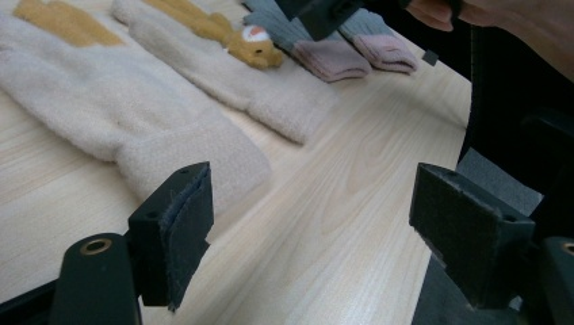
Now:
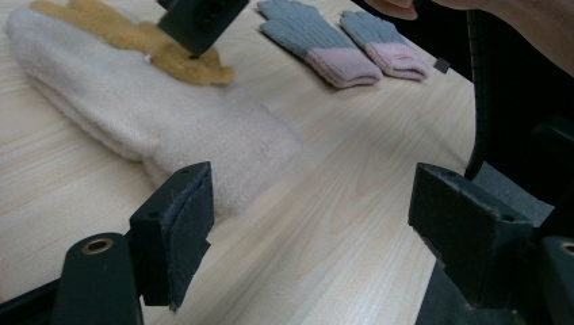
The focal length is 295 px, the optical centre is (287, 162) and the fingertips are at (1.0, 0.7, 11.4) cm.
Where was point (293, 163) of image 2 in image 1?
[280, 161]
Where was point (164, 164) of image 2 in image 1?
[143, 166]
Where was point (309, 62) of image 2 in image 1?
[295, 55]
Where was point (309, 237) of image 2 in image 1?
[299, 239]
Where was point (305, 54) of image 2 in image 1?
[291, 47]
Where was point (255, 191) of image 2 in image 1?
[246, 192]
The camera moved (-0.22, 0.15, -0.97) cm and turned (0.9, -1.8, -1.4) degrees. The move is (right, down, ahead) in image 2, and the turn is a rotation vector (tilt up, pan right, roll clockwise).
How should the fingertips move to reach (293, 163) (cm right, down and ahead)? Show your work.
In image 1: (280, 161)
Lens distortion: small
Without the rotation = (280, 161) rotated by (-0.9, 1.8, 1.4) degrees = (289, 166)
Parallax in x = 289 - 293 = -4 px, too small to triangulate
Estimated depth: about 21.3 cm
Right of the camera = (x - centre x) * depth / focal length = (293 - 287) * 21.3 / 295 = 0.4 cm
Down from the camera = (y - centre y) * depth / focal length = (163 - 162) * 21.3 / 295 = 0.1 cm
Offset = (right, down, depth) - fingertips = (0.4, 0.1, 21.3) - (1.0, 0.7, 11.4) = (-0.6, -0.6, 9.9) cm
Would closing now pinch that exact spot? no
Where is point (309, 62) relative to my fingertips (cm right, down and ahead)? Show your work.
In image 1: (295, 55)
Lens distortion: small
Without the rotation = (295, 55) rotated by (-0.9, 1.8, 1.4) degrees = (307, 60)
Parallax in x = 307 - 309 = -2 px, too small to triangulate
Estimated depth: about 29.8 cm
Right of the camera = (x - centre x) * depth / focal length = (309 - 287) * 29.8 / 295 = 2.2 cm
Down from the camera = (y - centre y) * depth / focal length = (62 - 162) * 29.8 / 295 = -10.1 cm
Offset = (right, down, depth) - fingertips = (2.2, -10.1, 29.8) - (1.0, 0.7, 11.4) = (1.2, -10.8, 18.4) cm
Would closing now pinch that exact spot? no
